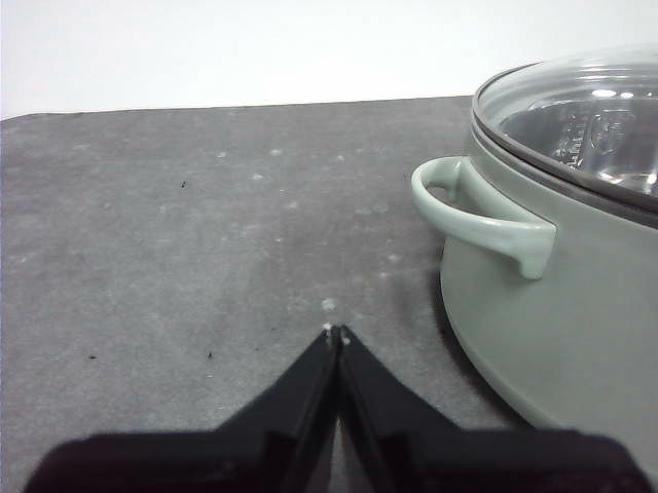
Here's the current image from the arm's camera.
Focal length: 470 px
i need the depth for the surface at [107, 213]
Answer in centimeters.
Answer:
44.6 cm
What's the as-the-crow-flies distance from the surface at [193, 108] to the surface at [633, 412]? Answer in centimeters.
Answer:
69.6 cm
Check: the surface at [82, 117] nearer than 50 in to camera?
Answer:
Yes
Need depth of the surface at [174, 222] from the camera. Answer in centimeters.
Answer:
42.8 cm
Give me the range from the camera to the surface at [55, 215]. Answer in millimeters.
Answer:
444 mm
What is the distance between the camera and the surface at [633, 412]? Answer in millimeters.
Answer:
173 mm
